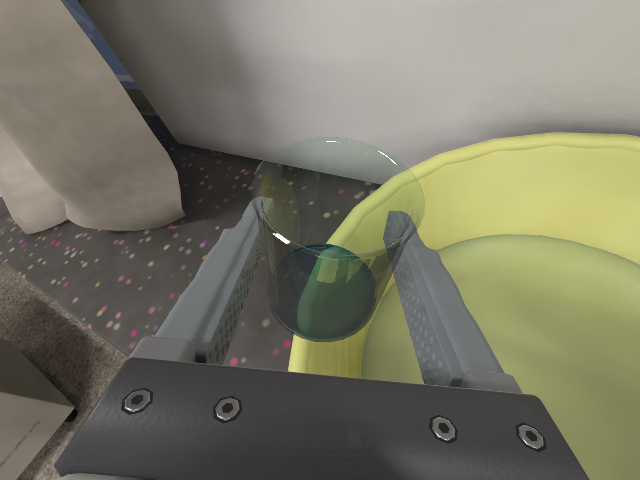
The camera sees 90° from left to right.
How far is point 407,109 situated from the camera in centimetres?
32.9

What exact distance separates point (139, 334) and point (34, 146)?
246 mm

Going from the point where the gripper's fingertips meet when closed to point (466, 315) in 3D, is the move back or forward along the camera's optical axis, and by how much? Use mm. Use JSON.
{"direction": "back", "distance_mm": 71}

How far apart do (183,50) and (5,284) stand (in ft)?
7.82

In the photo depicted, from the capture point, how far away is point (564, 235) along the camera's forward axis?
0.31 metres

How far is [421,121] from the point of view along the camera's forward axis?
0.33 metres

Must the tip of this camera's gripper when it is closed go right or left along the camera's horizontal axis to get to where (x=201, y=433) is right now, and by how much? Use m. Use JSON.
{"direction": "left", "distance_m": 0.024}

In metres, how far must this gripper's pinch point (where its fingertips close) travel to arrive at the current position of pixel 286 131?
0.32

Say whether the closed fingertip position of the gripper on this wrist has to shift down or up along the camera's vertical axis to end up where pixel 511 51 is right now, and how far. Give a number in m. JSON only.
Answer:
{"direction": "up", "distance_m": 0.135}

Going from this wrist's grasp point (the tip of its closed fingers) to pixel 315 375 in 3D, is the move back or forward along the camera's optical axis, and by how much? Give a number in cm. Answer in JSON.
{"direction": "back", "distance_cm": 10.6}

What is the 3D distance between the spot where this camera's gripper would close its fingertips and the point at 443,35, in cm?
20.5

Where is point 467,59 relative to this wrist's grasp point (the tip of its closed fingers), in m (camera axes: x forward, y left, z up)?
(0.098, -0.118, 0.139)

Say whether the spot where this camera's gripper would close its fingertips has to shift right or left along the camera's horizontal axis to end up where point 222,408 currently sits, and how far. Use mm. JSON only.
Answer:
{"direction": "left", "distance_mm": 22}

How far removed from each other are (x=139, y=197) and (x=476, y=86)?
0.42 metres

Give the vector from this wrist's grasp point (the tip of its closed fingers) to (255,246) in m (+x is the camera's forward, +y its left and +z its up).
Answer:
(-0.045, 0.030, -0.014)

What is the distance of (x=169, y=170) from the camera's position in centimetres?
38.4

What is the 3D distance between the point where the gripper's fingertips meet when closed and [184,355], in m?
0.11

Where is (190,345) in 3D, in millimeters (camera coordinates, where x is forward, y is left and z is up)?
(75, 30, -25)

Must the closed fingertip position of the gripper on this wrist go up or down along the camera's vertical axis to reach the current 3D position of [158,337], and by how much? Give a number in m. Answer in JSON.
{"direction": "down", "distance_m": 0.034}

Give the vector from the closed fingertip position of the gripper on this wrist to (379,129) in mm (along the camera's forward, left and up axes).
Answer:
(199, -63, 116)
